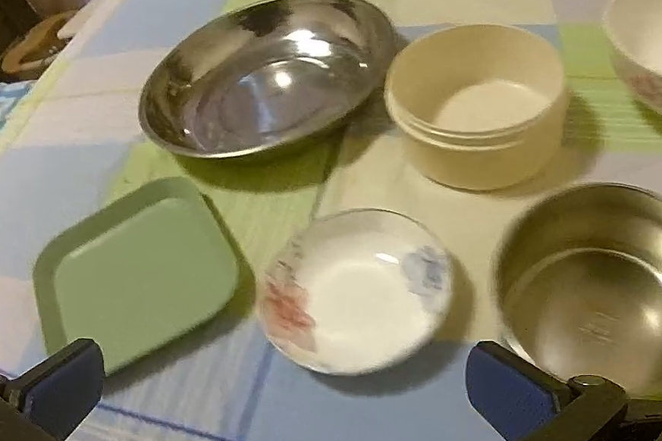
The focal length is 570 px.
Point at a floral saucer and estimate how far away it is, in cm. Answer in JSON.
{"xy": [359, 289], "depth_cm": 31.3}
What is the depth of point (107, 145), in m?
0.485
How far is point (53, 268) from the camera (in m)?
0.398
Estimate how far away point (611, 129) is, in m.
0.328
